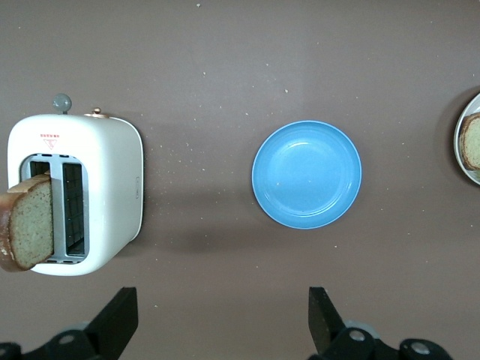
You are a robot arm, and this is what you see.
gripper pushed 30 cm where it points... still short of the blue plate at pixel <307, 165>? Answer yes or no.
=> Yes.
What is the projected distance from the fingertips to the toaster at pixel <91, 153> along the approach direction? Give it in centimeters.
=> Roughly 21.7 cm ahead of the tips.
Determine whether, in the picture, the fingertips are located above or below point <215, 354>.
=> In the picture, the fingertips are above point <215, 354>.
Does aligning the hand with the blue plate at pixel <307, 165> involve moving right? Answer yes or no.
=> Yes.
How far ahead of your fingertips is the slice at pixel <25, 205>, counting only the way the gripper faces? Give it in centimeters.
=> Approximately 17.5 cm.
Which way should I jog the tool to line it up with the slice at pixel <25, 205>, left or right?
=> Left for the slice at pixel <25, 205>.
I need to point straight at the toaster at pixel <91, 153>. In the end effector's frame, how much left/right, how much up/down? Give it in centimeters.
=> To line the gripper up with the toaster at pixel <91, 153> in its own frame, it should move 18.6 cm to the left and 8.2 cm up.
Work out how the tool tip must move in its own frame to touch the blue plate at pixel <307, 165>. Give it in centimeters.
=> You'd move 13.0 cm to the right, 6.2 cm up and 38.0 cm forward.
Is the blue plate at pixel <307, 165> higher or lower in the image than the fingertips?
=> The blue plate at pixel <307, 165> is higher in the image.
